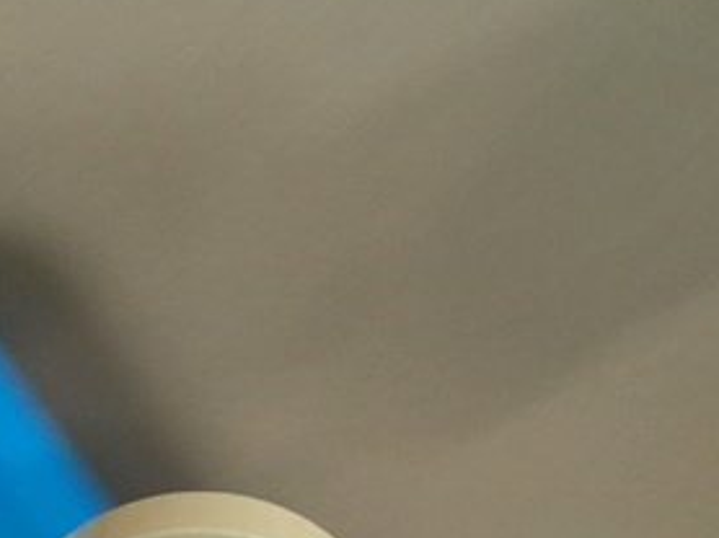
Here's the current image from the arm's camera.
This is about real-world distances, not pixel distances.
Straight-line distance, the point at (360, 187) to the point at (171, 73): 52mm.
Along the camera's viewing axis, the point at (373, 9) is 236mm out.
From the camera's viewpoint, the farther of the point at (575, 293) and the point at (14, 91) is the point at (575, 293).
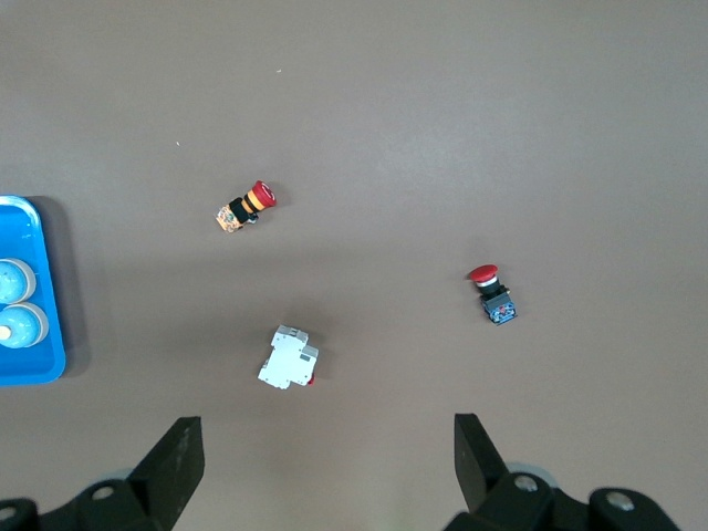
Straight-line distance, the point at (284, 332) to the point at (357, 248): 154mm.
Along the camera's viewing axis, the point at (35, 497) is 660mm out.
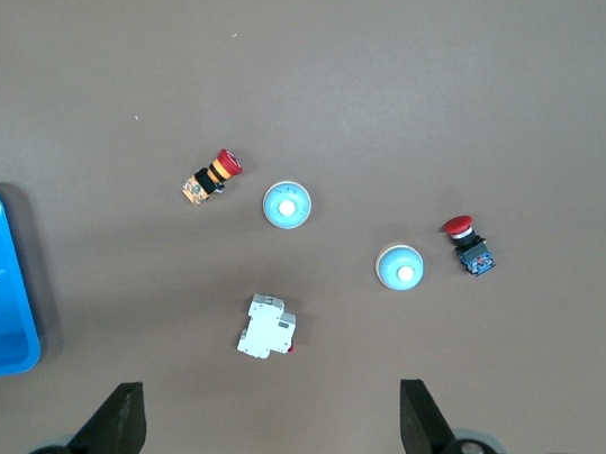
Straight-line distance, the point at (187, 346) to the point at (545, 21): 649mm.
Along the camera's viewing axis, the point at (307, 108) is 570mm out.
